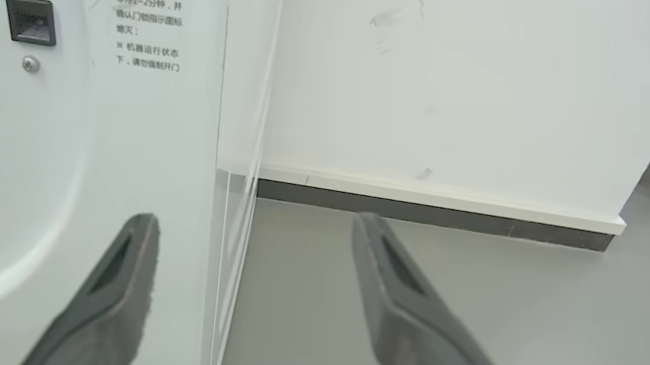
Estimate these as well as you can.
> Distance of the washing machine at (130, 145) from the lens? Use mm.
~239 mm
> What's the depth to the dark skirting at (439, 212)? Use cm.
~98 cm
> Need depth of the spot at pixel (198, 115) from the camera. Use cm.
~23 cm
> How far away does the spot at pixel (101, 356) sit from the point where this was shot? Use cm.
~7 cm
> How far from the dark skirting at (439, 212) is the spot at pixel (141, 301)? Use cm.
~92 cm
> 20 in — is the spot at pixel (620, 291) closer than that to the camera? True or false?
false
